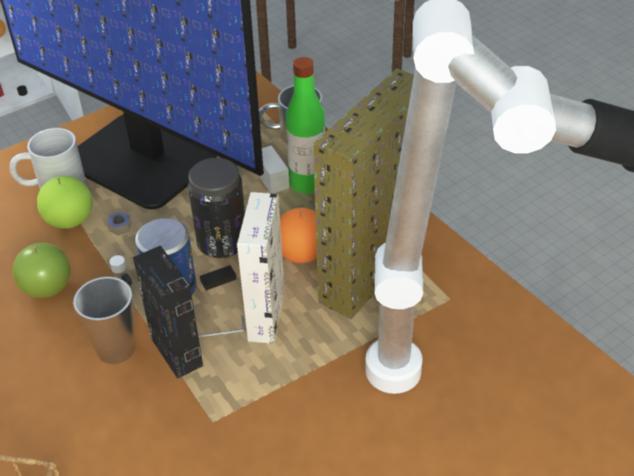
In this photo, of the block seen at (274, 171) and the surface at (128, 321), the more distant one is the block seen at (274, 171).
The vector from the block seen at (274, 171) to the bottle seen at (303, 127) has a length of 0.11 metres.
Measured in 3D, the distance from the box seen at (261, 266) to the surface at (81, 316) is 0.24 metres.
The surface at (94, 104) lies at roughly 2.96 metres from the camera.
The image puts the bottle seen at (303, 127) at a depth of 1.45 metres.
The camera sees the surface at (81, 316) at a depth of 1.24 metres.
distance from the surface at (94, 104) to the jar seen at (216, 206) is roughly 1.72 metres
